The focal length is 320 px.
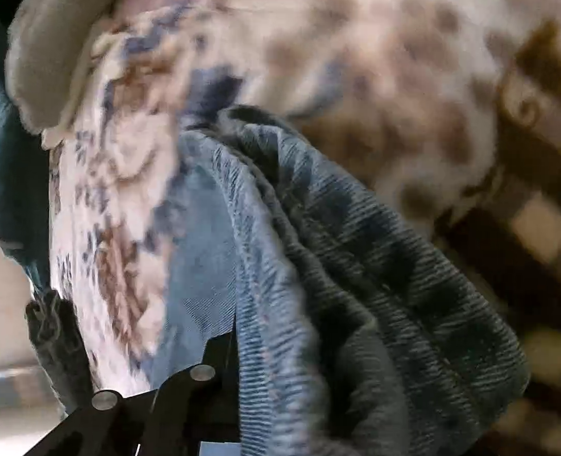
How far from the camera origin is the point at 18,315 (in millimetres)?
1706

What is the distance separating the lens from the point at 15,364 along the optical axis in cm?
176.0

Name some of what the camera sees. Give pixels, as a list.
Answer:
- pants (337,290)
- grey cushion (54,32)

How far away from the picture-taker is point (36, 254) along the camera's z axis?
0.65 meters

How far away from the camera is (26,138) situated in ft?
1.90
